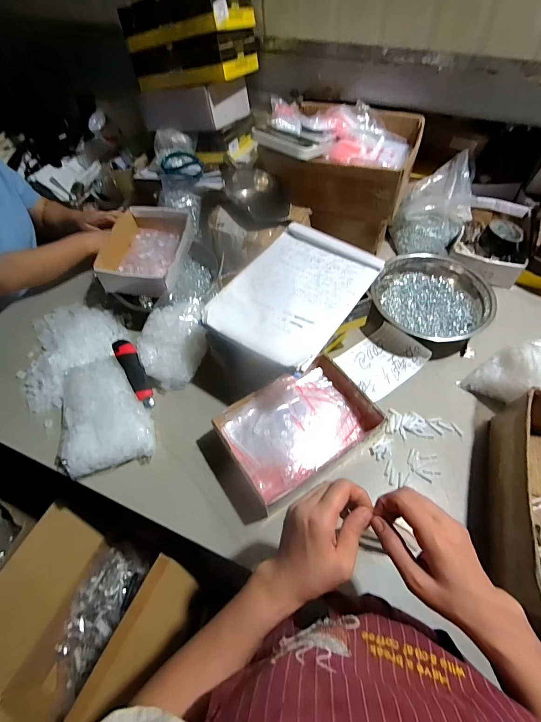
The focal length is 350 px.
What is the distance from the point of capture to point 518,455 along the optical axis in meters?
0.51

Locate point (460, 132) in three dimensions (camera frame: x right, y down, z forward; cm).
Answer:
(48.7, -58.6, 88.5)

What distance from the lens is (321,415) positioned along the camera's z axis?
2.043 feet

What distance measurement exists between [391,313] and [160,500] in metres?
0.60

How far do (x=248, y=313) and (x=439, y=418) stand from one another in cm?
41.3

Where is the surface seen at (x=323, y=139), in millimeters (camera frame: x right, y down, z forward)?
(119, -493, 771)

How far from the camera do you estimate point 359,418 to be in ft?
2.09

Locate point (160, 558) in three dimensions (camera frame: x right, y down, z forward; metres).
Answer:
(-0.192, 0.347, 0.607)

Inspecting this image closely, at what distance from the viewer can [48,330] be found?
79.4 cm

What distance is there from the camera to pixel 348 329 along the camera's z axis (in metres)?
0.73

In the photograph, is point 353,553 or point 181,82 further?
point 181,82

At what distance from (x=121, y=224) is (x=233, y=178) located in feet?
0.96

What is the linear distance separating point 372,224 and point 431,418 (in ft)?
1.50

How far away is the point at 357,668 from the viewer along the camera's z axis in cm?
28.7

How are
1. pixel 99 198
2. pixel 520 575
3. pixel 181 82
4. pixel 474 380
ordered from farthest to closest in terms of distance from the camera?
pixel 99 198 > pixel 181 82 > pixel 474 380 > pixel 520 575

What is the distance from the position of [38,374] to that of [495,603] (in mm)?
824

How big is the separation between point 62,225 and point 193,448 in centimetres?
91.0

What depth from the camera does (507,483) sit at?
524 millimetres

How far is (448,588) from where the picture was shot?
310 mm

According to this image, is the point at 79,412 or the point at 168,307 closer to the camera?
the point at 79,412

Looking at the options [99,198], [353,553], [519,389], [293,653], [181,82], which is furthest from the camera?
[99,198]

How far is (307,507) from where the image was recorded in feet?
1.16

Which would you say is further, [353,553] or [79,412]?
[79,412]
